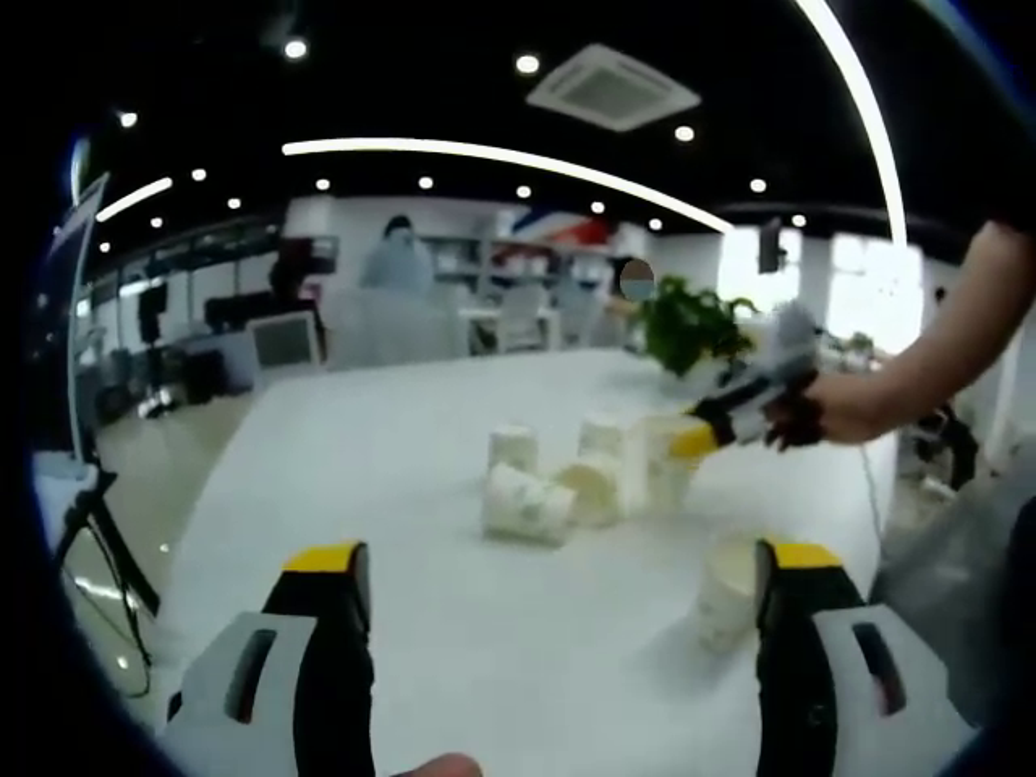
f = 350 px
If the arm picks up objects in order from the right of the image to the left, which does it grab first, the green potted plant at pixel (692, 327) or the white paper cup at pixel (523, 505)?
a) the green potted plant
b) the white paper cup
a)
If a point cloud filter discards everything beyond a cutoff distance, which of the white paper cup or the green potted plant could survive while the other is cut?
a) the green potted plant
b) the white paper cup
b)
Moving the green potted plant away from the photo's centre by pushing: which side is the pusher on, left or right?
a) right
b) left
b)
In the OpenGL convention, where the camera looks down the negative z axis, which object has a z value nearer to zero, the white paper cup or the green potted plant?
a) the white paper cup
b) the green potted plant
a)
After mirroring the image top-to-bottom, which would appear higher, the white paper cup or the green potted plant?
a) the green potted plant
b) the white paper cup
b)
If this photo were rotated 180 degrees, which would then sit nearer the bottom edge, the green potted plant or the white paper cup?
a) the white paper cup
b) the green potted plant
b)
